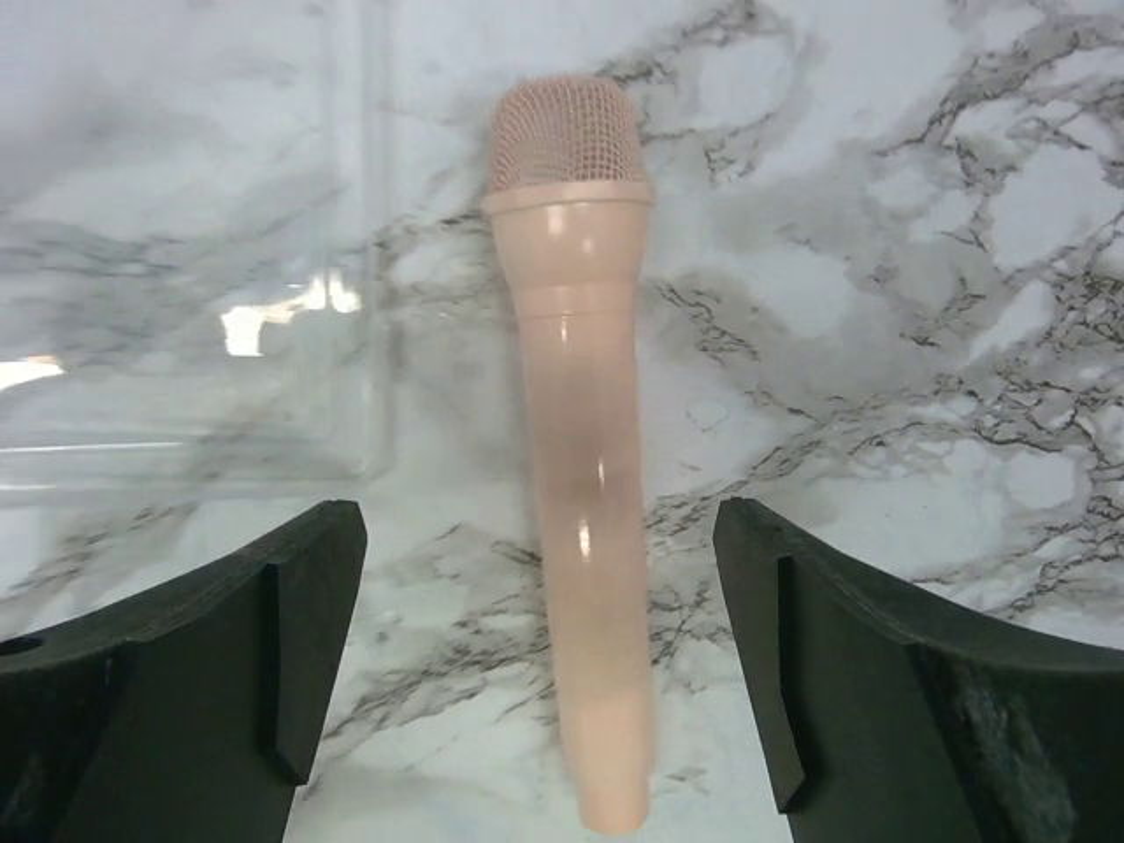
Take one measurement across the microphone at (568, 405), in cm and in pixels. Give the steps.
Physical size ≈ 21.4 cm
Edge pixels: (567, 78), (570, 771)
Size in pixels = sqrt((570 - 567)^2 + (771 - 78)^2) = 693 px
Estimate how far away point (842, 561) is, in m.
0.103
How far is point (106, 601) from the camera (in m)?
0.217
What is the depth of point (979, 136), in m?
0.244
